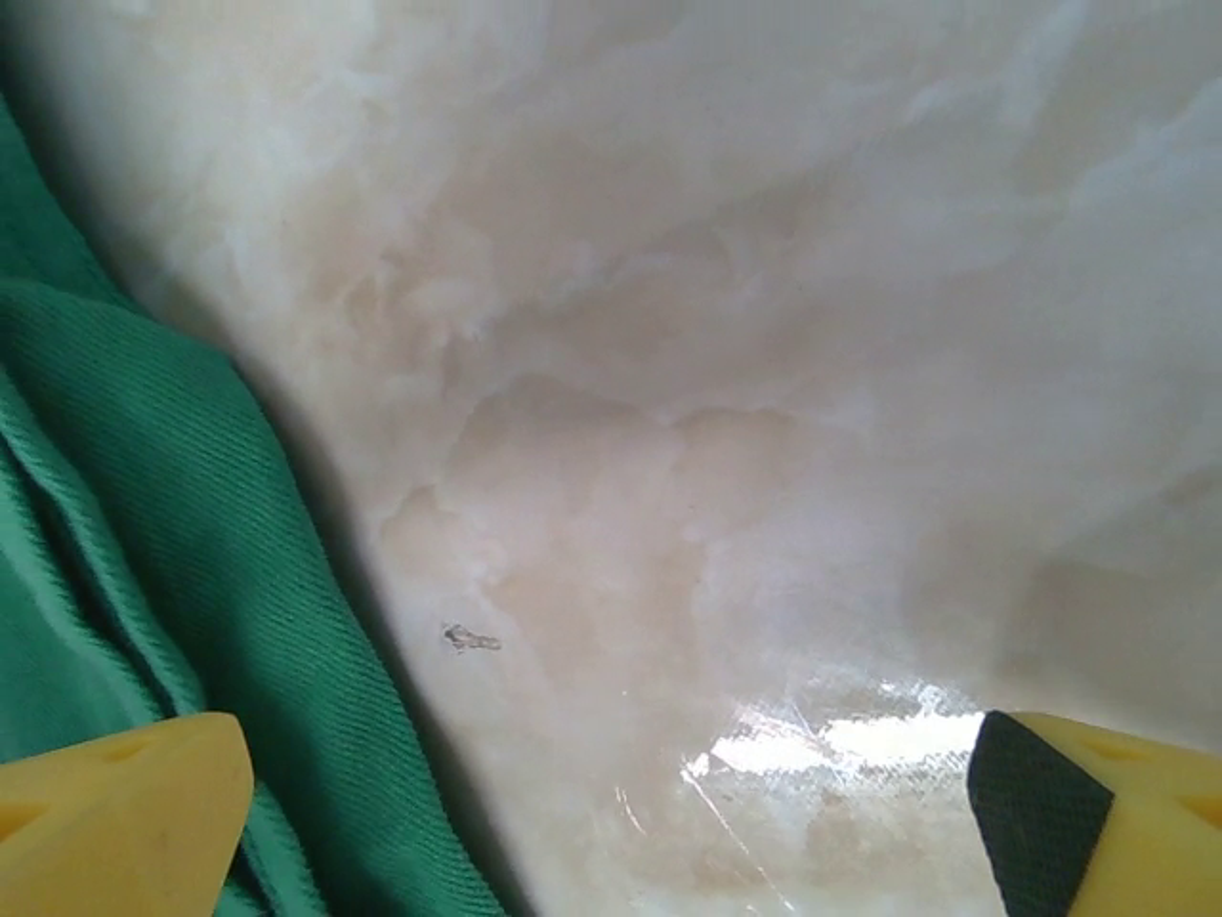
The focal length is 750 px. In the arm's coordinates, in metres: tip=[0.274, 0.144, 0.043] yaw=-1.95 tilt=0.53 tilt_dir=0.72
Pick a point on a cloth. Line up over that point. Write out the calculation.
Cloth: at (167, 583)
Spot straight below the gripper: (714, 638)
Gap right in the image: about -0.101 m
Gap up in the image: about 0.002 m
Image right, in the arm's axes = (cos(yaw), sin(yaw)) = (cos(-1.95), sin(-1.95)) = (-0.370, -0.929)
Image up, in the arm's axes = (-sin(yaw), cos(yaw)) = (0.929, -0.370)
Move = gap right * image right + gap up * image up = -0.101 * (-0.370, -0.929) + 0.002 * (0.929, -0.370) = (0.039, 0.093) m
New position = tip + move = (0.274, 0.144) + (0.039, 0.093) = (0.313, 0.237) m
Length of the move = sqrt(0.039^2 + 0.093^2) = 0.101 m
Lined up before the move (within 0.02 m)? 0.101 >= 0.02, so no
